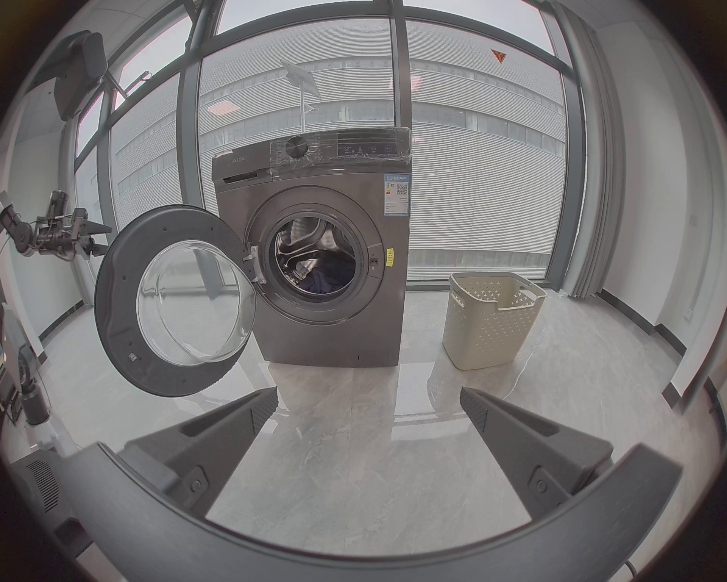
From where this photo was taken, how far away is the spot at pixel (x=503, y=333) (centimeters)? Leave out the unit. 65.2
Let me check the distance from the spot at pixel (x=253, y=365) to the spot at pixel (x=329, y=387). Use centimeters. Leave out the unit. 38.0
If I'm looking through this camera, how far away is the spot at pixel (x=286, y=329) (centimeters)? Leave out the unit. 70.7
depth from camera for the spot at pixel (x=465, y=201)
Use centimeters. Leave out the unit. 118.1
